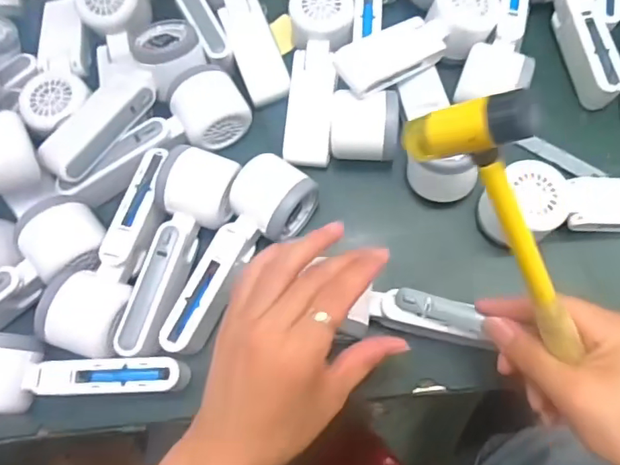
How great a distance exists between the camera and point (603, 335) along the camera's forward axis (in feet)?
0.983

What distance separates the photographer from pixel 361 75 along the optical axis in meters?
0.416

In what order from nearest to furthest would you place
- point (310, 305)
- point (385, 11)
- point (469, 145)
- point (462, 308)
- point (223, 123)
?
point (469, 145)
point (310, 305)
point (462, 308)
point (223, 123)
point (385, 11)

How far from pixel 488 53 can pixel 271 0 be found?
231 millimetres

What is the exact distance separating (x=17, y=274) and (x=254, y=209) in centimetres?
18.8

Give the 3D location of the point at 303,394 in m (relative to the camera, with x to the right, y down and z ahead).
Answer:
(-0.004, 0.093, 0.310)

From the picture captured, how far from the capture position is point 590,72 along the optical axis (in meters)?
0.439

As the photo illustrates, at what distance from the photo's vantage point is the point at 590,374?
0.296 meters

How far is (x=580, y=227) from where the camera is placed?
41.6 centimetres

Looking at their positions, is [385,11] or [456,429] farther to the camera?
[456,429]

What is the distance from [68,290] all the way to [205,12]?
0.270 meters

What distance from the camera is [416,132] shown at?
0.265 metres

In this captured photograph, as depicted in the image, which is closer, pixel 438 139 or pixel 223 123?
pixel 438 139

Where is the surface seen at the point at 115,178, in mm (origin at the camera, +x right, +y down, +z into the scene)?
(-161, -45, 445)

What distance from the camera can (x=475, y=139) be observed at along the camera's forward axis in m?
0.243

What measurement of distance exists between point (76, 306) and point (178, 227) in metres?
0.094

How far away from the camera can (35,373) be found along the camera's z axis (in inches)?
15.37

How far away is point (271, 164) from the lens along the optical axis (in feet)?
1.407

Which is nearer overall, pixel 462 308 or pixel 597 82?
pixel 462 308

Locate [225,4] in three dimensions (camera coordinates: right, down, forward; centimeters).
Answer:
(-7.9, -21.4, 49.0)

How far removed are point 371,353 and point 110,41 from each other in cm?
37.1

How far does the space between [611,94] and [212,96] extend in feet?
1.110

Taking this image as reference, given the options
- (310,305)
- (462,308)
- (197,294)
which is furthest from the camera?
(197,294)
